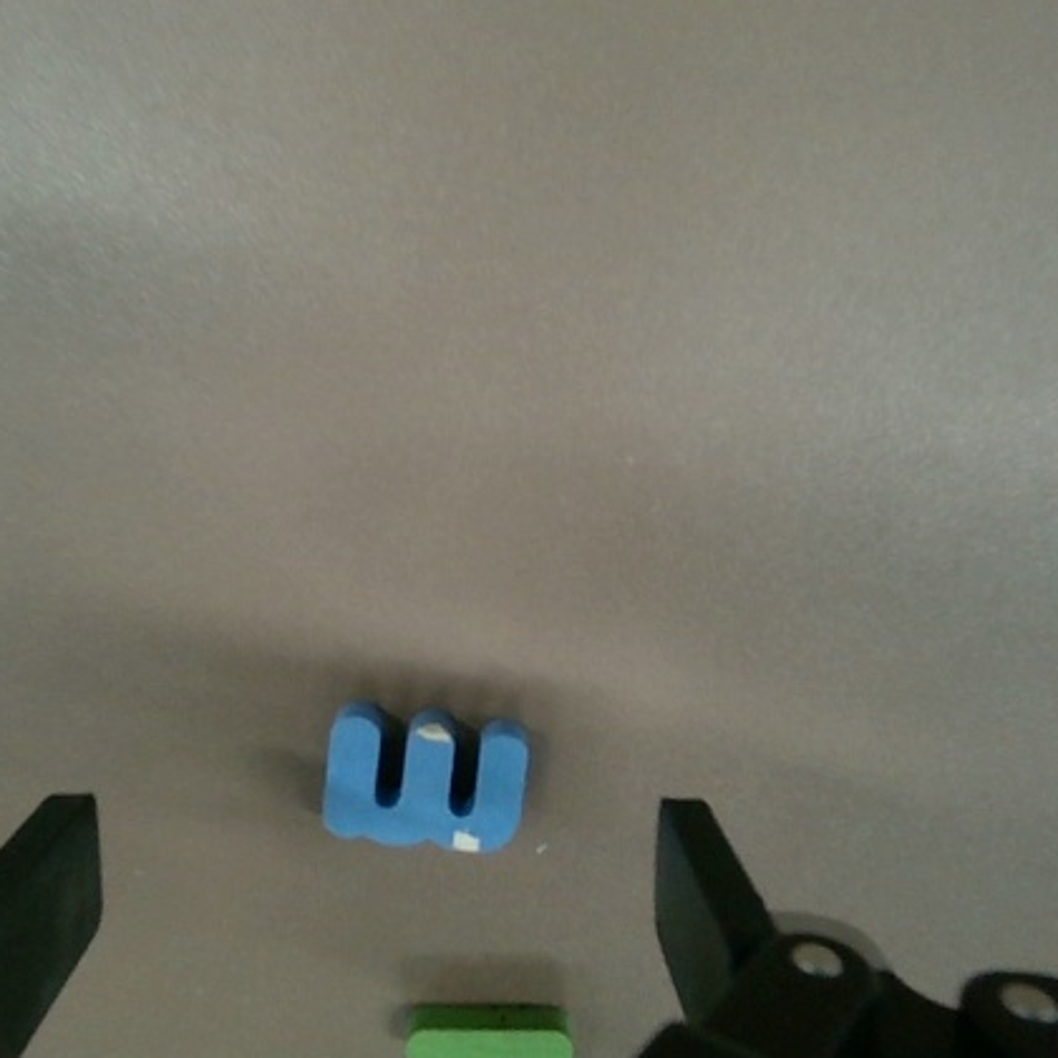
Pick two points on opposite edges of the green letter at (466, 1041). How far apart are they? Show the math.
Real size ≈ 3.2 cm
Edge pixels: (406, 1041), (573, 1041)
Size in pixels = 573 - 406 = 167 px
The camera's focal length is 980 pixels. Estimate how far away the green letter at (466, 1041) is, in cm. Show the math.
Distance from the camera = focal length × real size / size in pixels = 980 × 3.2 / 167 = 18.8 cm
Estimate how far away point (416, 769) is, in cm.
17.9
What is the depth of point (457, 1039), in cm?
18.6
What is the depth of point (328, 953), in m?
0.192
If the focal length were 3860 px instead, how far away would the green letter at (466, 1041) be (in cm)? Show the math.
Distance from the camera = focal length × real size / size in pixels = 3860 × 3.2 / 167 = 74.0 cm
